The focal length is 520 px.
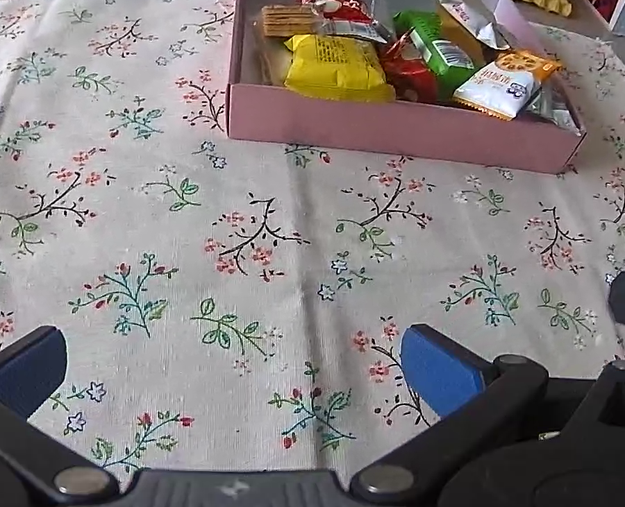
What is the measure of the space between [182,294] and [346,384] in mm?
93

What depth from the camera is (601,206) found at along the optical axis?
343mm

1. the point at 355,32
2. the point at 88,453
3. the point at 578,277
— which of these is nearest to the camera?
the point at 88,453

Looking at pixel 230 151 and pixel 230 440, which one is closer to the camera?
pixel 230 440

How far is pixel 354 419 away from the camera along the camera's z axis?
0.24 meters

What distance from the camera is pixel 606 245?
12.67 inches

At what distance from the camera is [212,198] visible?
291 mm

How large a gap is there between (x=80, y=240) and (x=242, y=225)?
0.09 meters

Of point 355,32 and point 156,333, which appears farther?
point 355,32

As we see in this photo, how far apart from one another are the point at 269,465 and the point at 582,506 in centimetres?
18.1

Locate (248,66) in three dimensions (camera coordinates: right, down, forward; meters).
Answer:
(-0.042, -0.128, 0.336)

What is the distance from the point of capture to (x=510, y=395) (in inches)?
3.42

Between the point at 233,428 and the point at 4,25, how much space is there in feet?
1.27

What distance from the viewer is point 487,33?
12.75 inches

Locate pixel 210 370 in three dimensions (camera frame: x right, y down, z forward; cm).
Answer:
(-4.7, 5.6, 23.7)

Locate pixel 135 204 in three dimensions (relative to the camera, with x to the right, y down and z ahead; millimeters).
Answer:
(-100, -27, 281)

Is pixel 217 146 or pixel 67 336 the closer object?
pixel 67 336

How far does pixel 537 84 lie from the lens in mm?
303

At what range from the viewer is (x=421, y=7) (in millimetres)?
431

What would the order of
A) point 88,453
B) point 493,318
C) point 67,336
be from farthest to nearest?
point 493,318 > point 67,336 > point 88,453

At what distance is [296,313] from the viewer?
258 millimetres

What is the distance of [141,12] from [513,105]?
0.30 meters

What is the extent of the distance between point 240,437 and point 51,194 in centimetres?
17.8
